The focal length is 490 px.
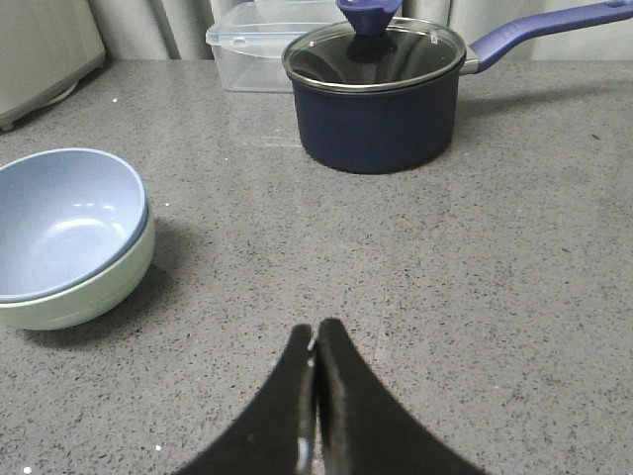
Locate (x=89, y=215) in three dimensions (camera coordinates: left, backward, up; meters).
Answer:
(0.181, -0.397, 0.009)

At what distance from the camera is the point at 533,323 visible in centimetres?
31.4

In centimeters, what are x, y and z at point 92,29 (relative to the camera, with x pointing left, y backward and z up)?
(31.7, -70.4, 28.2)

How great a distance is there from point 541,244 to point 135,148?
1.383ft

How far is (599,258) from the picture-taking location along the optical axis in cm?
35.1

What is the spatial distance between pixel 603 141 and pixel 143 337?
1.450 feet

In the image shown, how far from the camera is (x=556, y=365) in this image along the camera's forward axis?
0.289 meters

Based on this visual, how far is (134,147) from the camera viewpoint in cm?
54.7

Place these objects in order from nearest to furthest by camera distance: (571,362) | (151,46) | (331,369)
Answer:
(331,369) < (571,362) < (151,46)

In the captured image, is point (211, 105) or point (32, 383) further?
point (211, 105)

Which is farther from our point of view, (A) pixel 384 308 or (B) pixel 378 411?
(A) pixel 384 308

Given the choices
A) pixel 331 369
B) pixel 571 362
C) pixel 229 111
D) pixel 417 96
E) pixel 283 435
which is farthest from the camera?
pixel 229 111

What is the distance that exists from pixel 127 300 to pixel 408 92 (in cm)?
27.8

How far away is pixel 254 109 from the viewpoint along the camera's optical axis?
594mm

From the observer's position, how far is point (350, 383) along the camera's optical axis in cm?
8.4

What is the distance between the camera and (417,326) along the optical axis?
1.051ft

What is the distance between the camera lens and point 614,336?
0.300 m

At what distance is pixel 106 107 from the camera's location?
0.638 meters

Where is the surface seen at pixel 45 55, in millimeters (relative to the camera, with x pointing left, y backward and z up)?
(345, -632, 219)

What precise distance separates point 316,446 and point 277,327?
0.295ft

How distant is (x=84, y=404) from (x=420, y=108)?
336 mm

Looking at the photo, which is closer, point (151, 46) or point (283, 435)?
point (283, 435)

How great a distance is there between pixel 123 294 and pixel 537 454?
0.270 meters
